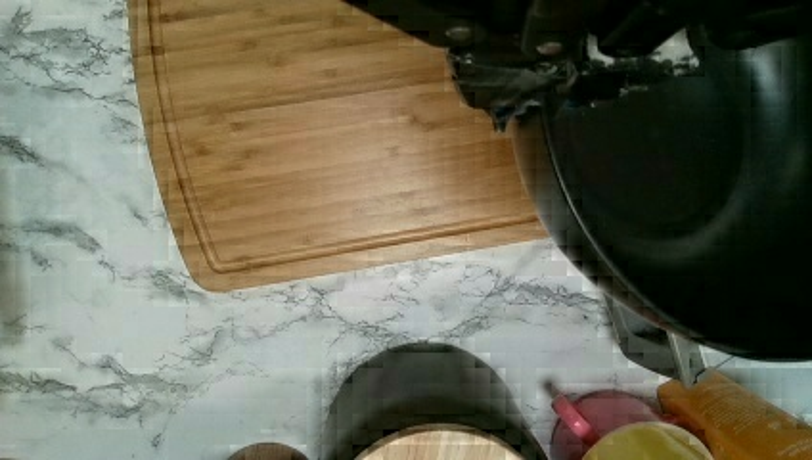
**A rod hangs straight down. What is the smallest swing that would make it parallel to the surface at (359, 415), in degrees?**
~1 degree.

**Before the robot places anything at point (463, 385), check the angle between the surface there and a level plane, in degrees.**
~88 degrees.

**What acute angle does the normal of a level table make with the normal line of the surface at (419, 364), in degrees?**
~88 degrees.

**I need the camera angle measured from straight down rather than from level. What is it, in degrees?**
~7 degrees.

